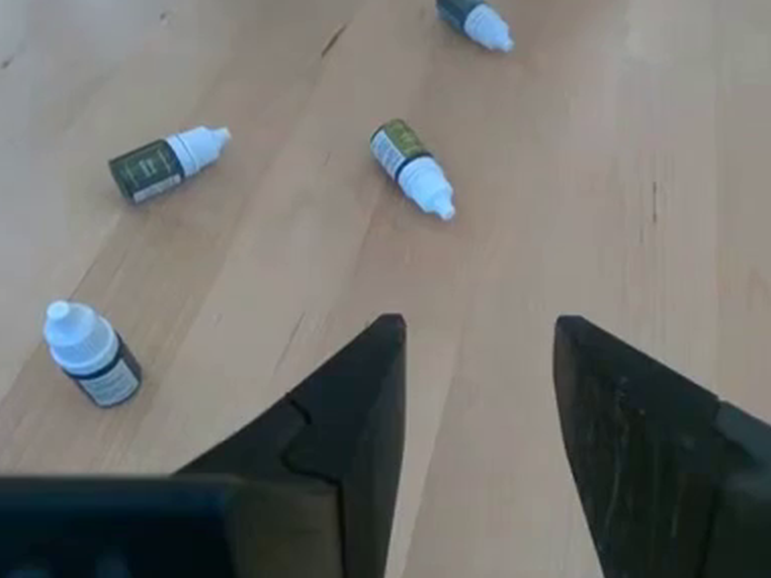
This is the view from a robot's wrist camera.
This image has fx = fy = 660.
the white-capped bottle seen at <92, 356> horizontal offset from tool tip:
0.11 m to the left.
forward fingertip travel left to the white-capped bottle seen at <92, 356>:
0.07 m.
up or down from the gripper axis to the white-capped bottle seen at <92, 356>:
Down.
